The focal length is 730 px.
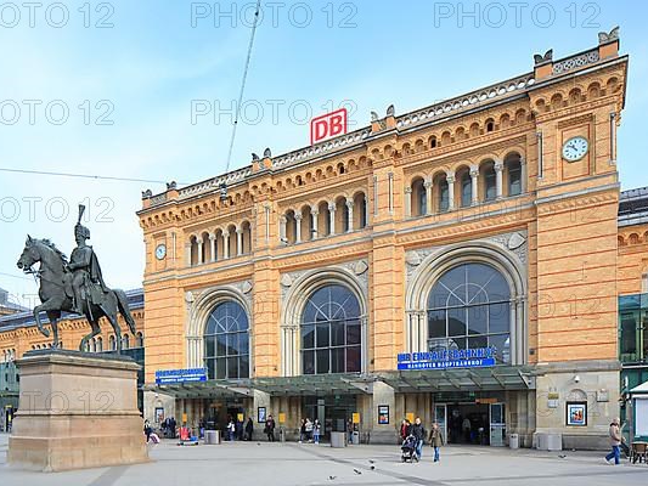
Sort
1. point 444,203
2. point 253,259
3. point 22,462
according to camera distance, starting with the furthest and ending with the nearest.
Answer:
point 253,259 → point 444,203 → point 22,462

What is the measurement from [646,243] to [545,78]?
9.97 m

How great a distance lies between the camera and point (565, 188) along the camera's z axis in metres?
34.7

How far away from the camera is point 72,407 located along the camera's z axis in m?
24.2

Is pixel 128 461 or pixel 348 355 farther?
pixel 348 355

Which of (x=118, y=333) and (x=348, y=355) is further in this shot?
(x=348, y=355)

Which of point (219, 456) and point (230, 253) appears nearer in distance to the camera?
point (219, 456)

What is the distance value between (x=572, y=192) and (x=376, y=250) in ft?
37.2

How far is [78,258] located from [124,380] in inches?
190

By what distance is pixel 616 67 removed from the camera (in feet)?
110

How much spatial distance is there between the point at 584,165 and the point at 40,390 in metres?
25.4

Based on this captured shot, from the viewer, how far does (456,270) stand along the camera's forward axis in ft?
129

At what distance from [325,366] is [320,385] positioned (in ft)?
8.30

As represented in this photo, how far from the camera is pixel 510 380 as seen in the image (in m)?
35.2

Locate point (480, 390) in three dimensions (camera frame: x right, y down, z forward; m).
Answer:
(8.00, 7.54, 37.53)

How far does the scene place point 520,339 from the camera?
118 feet

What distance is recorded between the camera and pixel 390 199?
41.1 m

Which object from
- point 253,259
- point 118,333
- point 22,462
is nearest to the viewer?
point 22,462

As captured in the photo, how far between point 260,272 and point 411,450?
20893 mm

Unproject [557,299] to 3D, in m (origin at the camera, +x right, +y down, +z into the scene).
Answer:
(10.86, 2.63, 34.31)

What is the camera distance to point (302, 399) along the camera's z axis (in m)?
46.0

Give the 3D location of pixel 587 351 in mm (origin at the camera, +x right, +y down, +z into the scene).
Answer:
(11870, 4897, 33202)

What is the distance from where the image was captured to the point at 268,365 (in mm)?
45972
